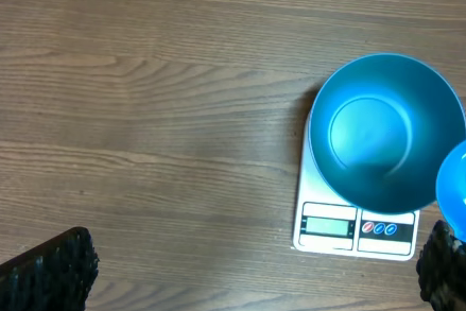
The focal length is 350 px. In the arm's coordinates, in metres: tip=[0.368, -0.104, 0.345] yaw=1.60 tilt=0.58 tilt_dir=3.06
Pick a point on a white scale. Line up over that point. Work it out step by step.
White scale: pixel (340, 229)
Going straight down, the gripper lands at: (242, 184)
Error right in the image: about 0.120 m
Error up in the image: about -0.054 m
Image right, in the arm's axes = (cos(yaw), sin(yaw)) = (cos(1.60), sin(1.60)) = (-0.029, 1.000)
Image up, in the arm's axes = (-sin(yaw), cos(yaw)) = (-1.000, -0.029)
Move = error right * image right + error up * image up = 0.120 * (-0.029, 1.000) + (-0.054) * (-1.000, -0.029) = (0.051, 0.122) m
New position = tip + move = (0.368, -0.104) + (0.051, 0.122) = (0.419, 0.018) m
Distance to move = sqrt(0.051^2 + 0.122^2) = 0.132 m
Lined up before the move (within 0.02 m)? 0.132 >= 0.02, so no
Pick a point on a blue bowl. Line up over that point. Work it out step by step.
Blue bowl: pixel (386, 124)
Going straight down, the gripper lands at: (242, 184)
Error right in the image: about 0.172 m
Error up in the image: about 0.075 m
Image right, in the arm's axes = (cos(yaw), sin(yaw)) = (cos(1.60), sin(1.60)) = (-0.029, 1.000)
Image up, in the arm's axes = (-sin(yaw), cos(yaw)) = (-1.000, -0.029)
Move = error right * image right + error up * image up = 0.172 * (-0.029, 1.000) + 0.075 * (-1.000, -0.029) = (-0.080, 0.170) m
New position = tip + move = (0.368, -0.104) + (-0.080, 0.170) = (0.288, 0.066) m
Distance to move = sqrt((-0.080)^2 + 0.170^2) = 0.188 m
Lined up before the move (within 0.02 m)? 0.188 >= 0.02, so no
